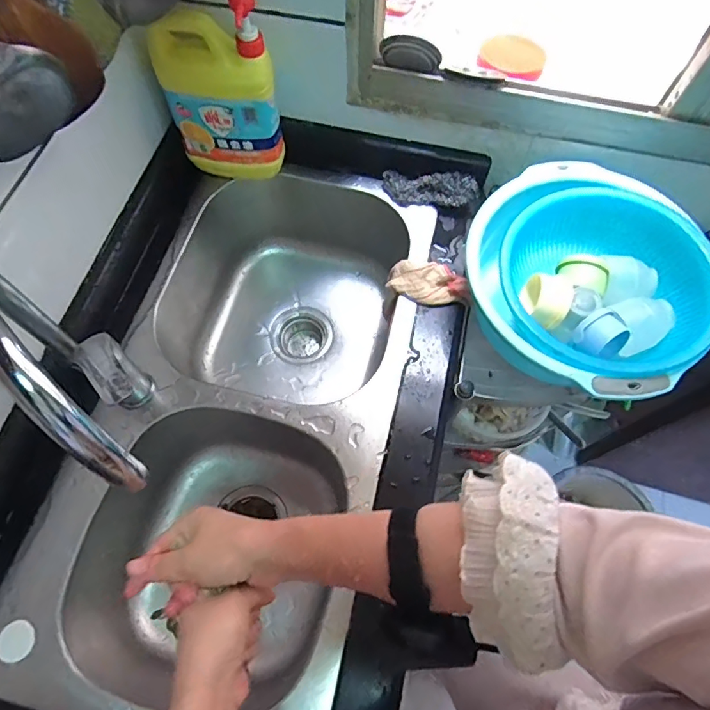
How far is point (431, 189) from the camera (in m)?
0.72
